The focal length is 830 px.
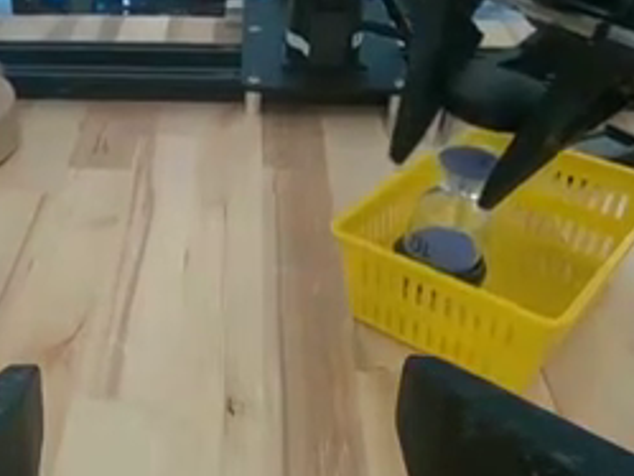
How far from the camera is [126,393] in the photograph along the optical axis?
37.5 cm

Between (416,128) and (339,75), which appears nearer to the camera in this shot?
(416,128)

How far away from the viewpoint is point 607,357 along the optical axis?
43.0 cm

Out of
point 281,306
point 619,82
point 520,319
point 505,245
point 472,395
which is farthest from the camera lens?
point 505,245

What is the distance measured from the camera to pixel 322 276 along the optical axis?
0.465 meters

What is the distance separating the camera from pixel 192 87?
2.080ft

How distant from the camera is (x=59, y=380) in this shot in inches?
14.80

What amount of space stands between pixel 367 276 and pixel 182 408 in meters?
0.109

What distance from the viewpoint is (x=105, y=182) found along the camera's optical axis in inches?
20.79

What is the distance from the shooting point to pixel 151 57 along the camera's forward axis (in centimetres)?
66.9

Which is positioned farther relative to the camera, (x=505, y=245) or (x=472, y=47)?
(x=505, y=245)

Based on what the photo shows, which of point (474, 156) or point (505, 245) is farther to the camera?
point (505, 245)

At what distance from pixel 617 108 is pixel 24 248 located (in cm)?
31.1

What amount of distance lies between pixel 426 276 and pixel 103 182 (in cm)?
24.4

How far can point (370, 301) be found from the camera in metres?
0.416

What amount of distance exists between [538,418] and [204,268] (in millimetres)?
378

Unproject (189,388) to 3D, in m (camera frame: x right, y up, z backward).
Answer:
(-0.060, -0.070, -0.382)

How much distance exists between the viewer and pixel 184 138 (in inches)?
23.09

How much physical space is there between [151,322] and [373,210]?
125 millimetres

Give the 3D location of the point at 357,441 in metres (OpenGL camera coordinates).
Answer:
(0.016, -0.089, -0.367)

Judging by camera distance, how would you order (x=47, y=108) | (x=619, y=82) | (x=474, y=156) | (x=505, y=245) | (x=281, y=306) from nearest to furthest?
(x=619, y=82), (x=474, y=156), (x=281, y=306), (x=505, y=245), (x=47, y=108)

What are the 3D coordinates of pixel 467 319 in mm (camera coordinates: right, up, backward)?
(63, -36, -381)

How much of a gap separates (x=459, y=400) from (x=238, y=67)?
589 millimetres
